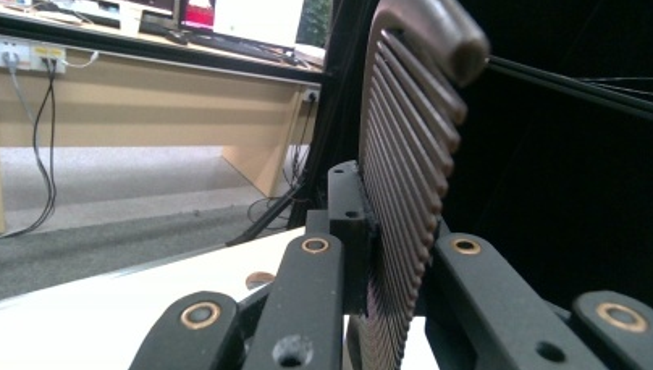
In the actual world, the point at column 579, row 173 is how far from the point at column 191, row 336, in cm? approx 119.2 centimeters
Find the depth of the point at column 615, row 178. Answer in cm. 93.1 centimeters or so.
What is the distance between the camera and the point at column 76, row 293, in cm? Maybe 37.6 centimeters.
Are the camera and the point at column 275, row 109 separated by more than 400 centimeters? No.
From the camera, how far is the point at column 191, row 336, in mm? Estimated at 55 millimeters.
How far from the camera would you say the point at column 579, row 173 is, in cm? Estimated at 98.3 centimeters.
